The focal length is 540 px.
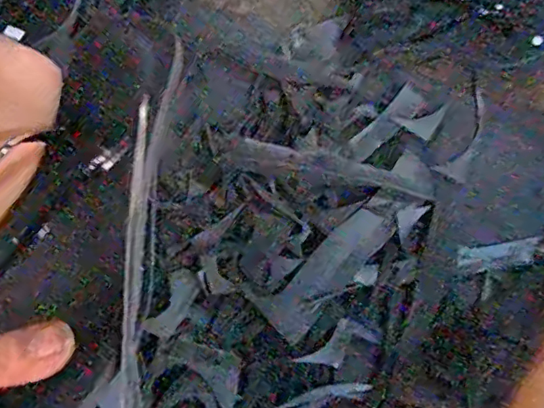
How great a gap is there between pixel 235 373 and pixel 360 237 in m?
0.21

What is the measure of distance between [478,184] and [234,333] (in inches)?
13.49

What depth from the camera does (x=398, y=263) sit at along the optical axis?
2.090ft

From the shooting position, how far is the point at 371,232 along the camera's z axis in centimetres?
64.7

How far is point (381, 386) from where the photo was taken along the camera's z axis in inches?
23.02

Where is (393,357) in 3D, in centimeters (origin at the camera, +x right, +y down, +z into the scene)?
(13.5, 17.0, 59.8)

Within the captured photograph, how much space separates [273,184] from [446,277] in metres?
0.23

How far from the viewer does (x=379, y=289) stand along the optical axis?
62.7 cm

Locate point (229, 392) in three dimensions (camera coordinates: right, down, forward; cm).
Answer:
(-4.6, 20.5, 58.5)

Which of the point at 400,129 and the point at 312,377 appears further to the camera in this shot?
the point at 400,129

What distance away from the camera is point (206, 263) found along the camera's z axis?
2.009 ft

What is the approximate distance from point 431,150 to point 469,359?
0.833ft

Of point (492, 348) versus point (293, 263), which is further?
point (293, 263)

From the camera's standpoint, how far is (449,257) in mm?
635

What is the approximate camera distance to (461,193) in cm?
65.8

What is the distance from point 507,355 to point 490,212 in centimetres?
17.0

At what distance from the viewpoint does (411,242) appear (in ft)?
2.11

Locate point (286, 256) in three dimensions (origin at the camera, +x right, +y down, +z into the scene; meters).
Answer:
(0.017, 0.062, 0.633)

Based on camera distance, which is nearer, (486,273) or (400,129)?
(486,273)

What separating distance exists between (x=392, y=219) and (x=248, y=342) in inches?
8.81

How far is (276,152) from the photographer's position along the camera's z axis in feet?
2.14
